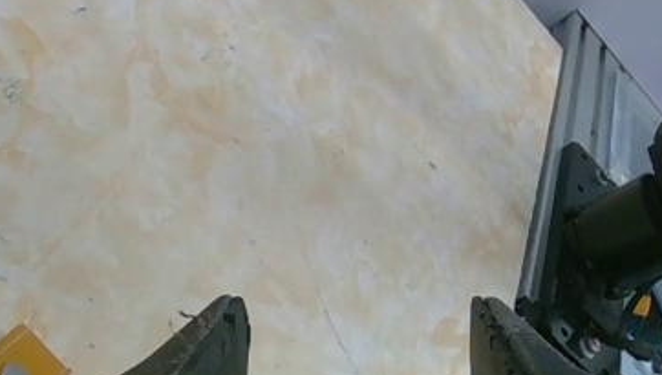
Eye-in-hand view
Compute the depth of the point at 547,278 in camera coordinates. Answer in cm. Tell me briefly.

47.7 centimetres or so.

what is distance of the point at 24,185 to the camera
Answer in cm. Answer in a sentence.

The depth is 27.8 centimetres.

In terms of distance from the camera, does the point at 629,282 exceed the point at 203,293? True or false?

True

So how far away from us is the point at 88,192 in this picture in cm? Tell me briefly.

Around 29.5 centimetres.

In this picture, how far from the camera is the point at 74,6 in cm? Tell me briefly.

33.3 centimetres, roughly.

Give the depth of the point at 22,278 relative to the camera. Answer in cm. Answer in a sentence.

It's roughly 26.2 centimetres from the lens.

